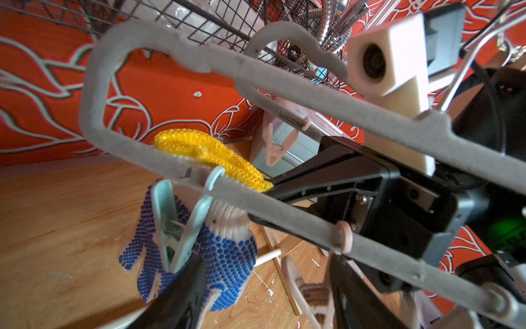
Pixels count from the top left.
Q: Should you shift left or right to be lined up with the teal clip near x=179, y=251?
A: Left
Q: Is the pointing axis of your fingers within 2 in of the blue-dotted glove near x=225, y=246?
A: Yep
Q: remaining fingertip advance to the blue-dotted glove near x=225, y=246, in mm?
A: 21 mm
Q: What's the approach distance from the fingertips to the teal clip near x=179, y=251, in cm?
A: 1.1 cm
